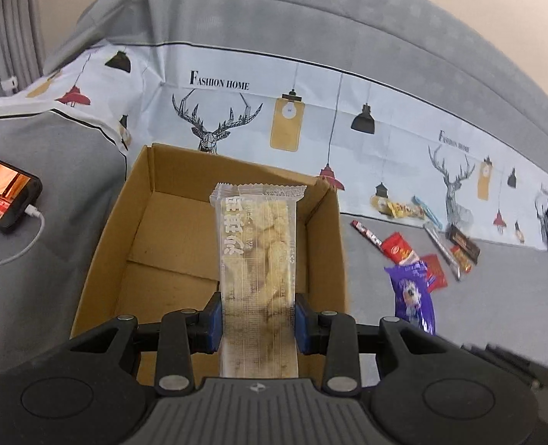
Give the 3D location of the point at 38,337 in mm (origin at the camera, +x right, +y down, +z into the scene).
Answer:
(-246, 120, 206)

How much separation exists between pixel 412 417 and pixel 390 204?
589 millimetres

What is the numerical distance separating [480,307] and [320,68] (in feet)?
2.08

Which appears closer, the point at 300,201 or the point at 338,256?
the point at 338,256

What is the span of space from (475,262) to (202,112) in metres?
0.73

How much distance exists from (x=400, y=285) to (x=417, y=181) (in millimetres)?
549

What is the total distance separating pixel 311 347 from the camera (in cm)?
9.9

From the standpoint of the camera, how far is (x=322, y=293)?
0.37 metres

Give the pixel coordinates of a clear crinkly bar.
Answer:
[258, 250]

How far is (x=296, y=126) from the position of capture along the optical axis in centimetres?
57.5

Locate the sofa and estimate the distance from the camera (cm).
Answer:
(56, 189), 26.8 cm

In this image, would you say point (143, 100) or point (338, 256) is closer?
point (338, 256)

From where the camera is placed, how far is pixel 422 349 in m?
0.08

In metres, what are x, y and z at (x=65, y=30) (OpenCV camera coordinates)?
(-0.621, -0.596, 0.541)

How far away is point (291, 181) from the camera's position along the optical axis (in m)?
0.41

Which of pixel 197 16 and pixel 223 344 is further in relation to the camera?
pixel 197 16

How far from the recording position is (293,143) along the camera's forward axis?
58.3 centimetres

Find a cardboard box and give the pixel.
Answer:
(144,243)

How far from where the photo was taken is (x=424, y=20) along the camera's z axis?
0.47 meters

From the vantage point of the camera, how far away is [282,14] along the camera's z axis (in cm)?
46.5
